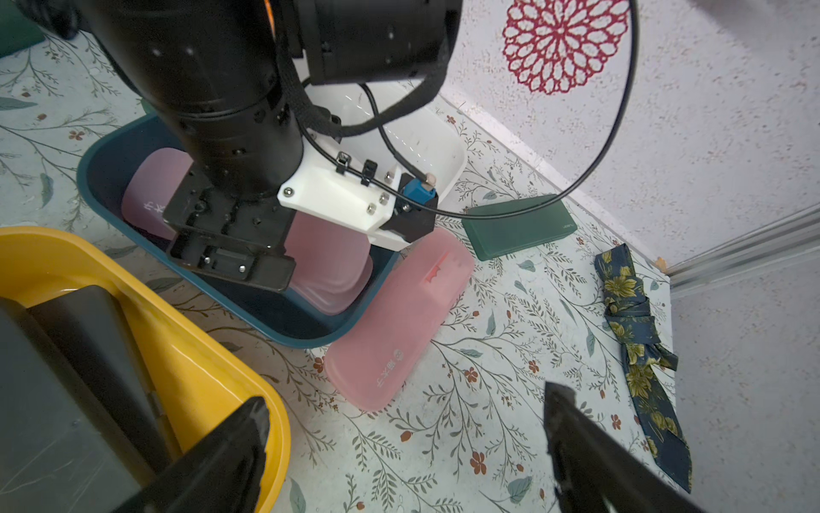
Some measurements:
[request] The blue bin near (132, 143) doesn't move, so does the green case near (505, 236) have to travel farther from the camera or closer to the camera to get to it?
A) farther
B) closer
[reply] B)
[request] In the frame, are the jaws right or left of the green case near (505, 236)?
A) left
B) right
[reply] A)
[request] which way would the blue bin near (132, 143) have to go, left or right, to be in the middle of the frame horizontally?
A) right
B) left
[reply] A)
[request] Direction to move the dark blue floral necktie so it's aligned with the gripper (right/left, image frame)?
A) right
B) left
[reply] B)
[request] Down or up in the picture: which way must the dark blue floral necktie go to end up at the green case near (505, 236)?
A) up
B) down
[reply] A)
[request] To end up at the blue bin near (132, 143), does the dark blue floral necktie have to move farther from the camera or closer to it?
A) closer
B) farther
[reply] A)
